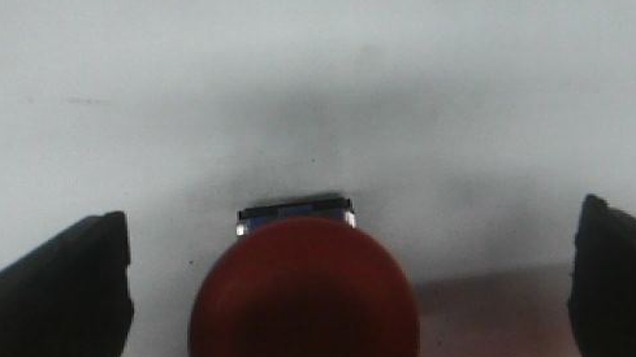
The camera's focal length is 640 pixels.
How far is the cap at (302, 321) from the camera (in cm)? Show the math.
Physical size ≈ 4.2 cm
Endpoints: (189, 321), (419, 321)
Apparent size = 419 − 189 = 230 px
Depth = focal length × physical size ÷ apparent size = 640 × 4.2 ÷ 230 = 11.7 cm
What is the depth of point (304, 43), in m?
0.191
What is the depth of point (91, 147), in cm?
18.2
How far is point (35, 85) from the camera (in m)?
0.182
